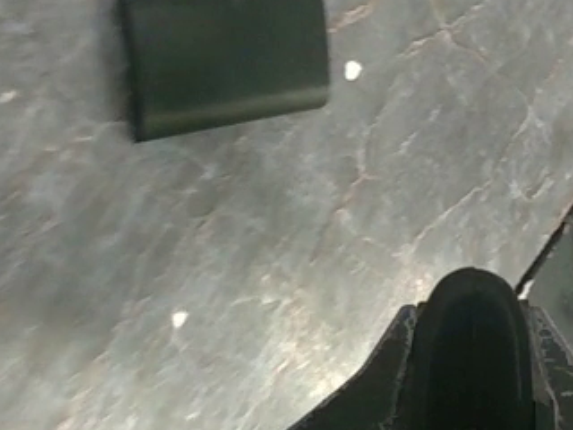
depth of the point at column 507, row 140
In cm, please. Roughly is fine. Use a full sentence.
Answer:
The camera is separated from the point at column 507, row 140 by 34 cm.
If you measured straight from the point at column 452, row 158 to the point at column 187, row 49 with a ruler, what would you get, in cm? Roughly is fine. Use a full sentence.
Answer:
Going straight from the point at column 452, row 158 to the point at column 187, row 49 covers 14 cm.
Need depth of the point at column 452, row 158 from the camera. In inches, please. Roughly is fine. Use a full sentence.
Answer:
The range from the camera to the point at column 452, row 158 is 12 in.
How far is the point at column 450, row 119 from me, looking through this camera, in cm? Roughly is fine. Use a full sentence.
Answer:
The range from the camera to the point at column 450, row 119 is 31 cm.
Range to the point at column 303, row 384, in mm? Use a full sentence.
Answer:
The distance from the camera to the point at column 303, row 384 is 265 mm.
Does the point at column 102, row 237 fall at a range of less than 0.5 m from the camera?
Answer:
yes
